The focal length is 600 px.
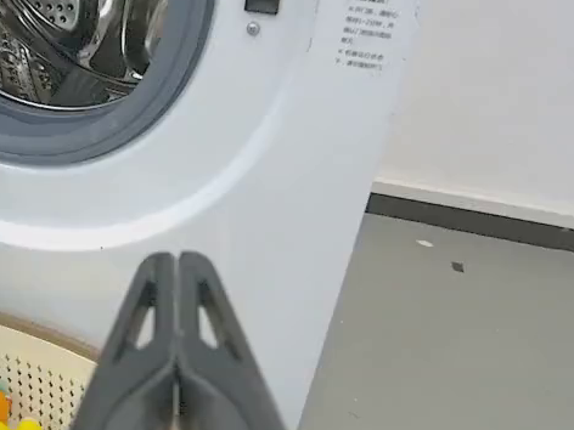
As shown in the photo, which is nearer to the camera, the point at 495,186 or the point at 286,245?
the point at 286,245

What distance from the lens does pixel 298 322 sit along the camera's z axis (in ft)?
1.76

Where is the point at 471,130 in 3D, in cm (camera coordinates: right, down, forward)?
(27.1, -12.6, 97.3)

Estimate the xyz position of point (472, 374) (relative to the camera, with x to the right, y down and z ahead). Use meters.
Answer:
(0.236, 0.208, 0.825)

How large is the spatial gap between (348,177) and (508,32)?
0.56 m

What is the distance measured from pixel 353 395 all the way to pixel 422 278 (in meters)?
0.27

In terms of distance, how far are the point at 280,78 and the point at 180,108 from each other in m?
0.08

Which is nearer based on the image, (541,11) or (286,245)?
(286,245)

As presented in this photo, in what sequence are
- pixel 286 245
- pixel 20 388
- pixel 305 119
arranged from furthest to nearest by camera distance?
pixel 20 388
pixel 286 245
pixel 305 119

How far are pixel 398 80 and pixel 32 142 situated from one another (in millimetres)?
297

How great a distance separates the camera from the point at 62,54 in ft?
2.68

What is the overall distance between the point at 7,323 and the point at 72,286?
84mm

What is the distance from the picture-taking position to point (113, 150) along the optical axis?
482mm

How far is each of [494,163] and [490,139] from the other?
0.04 metres

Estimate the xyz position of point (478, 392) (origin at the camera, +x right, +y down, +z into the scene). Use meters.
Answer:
(0.236, 0.224, 0.798)

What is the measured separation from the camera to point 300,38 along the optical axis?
1.341 ft

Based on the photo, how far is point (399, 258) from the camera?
3.293 ft

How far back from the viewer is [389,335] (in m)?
0.85

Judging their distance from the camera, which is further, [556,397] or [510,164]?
[510,164]

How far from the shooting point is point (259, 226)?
482 millimetres

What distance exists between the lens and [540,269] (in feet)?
3.41

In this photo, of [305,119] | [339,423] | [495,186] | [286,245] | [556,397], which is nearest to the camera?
[305,119]

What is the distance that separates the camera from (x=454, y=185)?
1.03 meters
